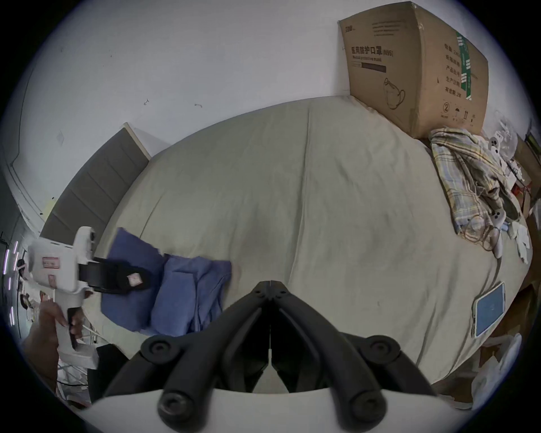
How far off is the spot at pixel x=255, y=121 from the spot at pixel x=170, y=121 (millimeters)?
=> 661 mm
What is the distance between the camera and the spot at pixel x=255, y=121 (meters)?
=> 0.668 m
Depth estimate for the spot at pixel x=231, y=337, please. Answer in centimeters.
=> 5.3 cm
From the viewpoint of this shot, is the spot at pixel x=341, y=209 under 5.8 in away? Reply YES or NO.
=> NO
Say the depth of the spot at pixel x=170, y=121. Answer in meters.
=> 0.825 m
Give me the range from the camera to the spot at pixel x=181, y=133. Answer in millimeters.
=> 907 mm
